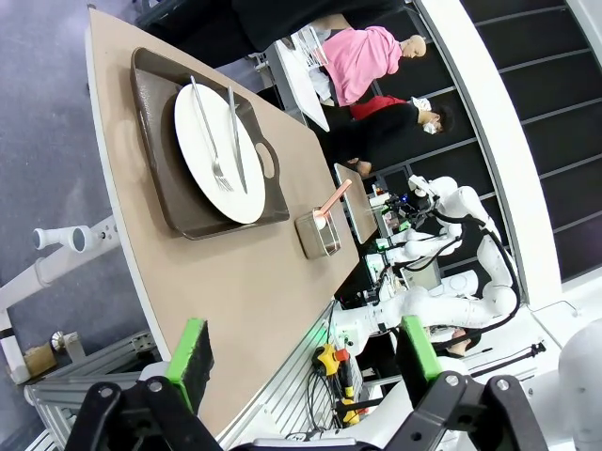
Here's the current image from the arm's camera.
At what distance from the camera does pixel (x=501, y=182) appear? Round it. Close to 420 centimeters.
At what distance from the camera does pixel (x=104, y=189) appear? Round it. Close to 130 centimeters.
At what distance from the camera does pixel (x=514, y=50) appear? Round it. Close to 362 centimeters.
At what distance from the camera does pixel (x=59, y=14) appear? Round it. Close to 114 centimeters.
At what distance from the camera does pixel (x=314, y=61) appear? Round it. Close to 210 centimeters.
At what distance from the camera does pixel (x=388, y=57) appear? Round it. Close to 212 centimeters.
